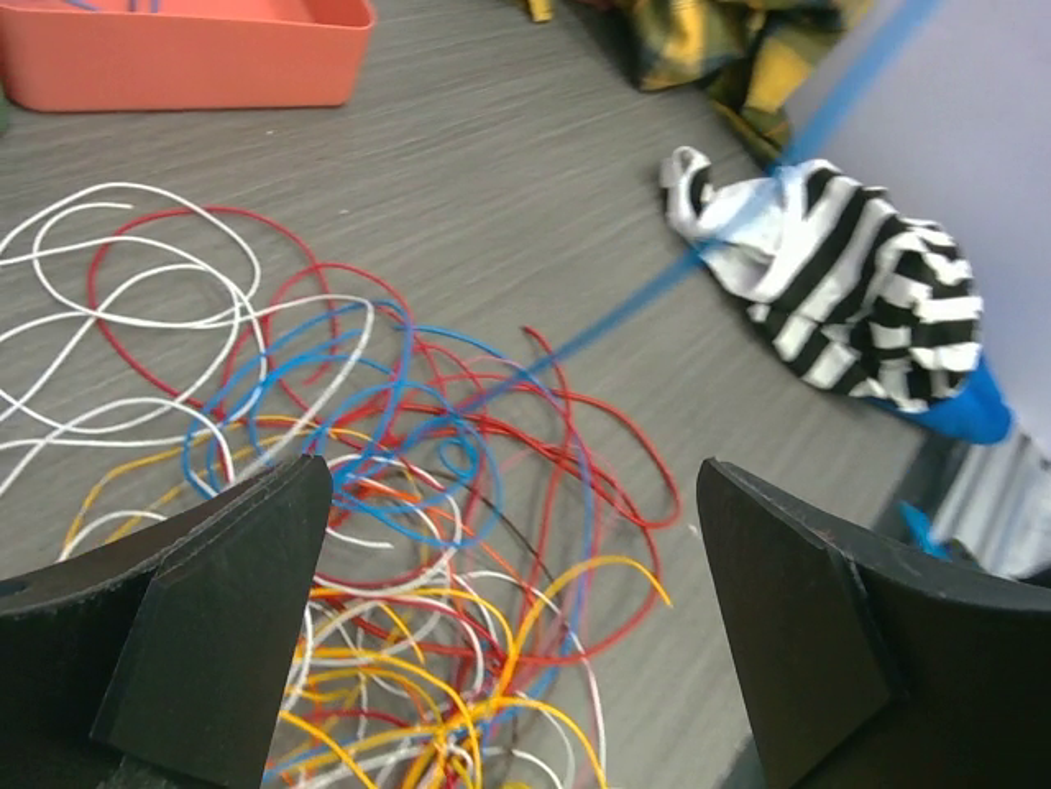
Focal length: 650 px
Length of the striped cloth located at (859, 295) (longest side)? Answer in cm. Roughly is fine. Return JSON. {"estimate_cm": 27}
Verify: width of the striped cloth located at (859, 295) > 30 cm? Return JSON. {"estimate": false}
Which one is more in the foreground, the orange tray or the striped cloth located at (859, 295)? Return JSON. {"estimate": "orange tray"}
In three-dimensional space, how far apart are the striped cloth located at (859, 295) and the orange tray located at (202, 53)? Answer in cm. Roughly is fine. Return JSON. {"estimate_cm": 44}
